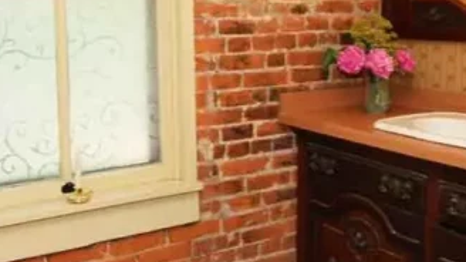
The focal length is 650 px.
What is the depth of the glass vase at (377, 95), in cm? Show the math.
Edges: (377, 77), (377, 114)
Physical span ≈ 16.0 cm
Span in the image = 114 - 77 = 37 px
Depth = focal length * physical span / span in the image = 650 * 16.0 / 37 = 281.1 cm
